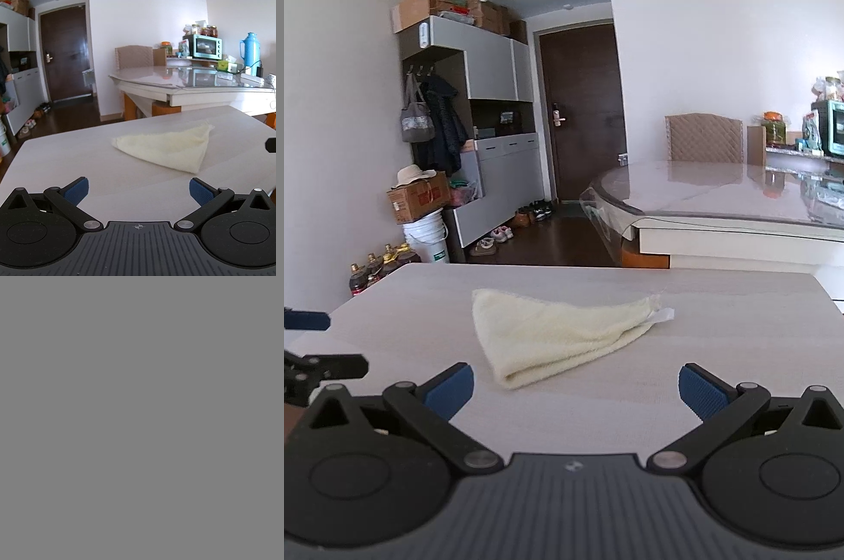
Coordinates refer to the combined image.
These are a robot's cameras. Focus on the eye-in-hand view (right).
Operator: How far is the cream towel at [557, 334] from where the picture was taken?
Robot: 32.4 centimeters
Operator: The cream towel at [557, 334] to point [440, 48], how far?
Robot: 249.9 centimeters
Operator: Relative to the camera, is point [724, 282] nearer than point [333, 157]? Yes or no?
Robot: yes
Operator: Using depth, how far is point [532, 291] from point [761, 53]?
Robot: 192.1 centimeters
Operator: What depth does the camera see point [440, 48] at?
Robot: 179.8 centimeters
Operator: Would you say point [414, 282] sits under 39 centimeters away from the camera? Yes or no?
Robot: no
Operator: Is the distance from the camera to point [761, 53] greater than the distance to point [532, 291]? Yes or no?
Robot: yes
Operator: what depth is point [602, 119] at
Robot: 312.9 centimeters
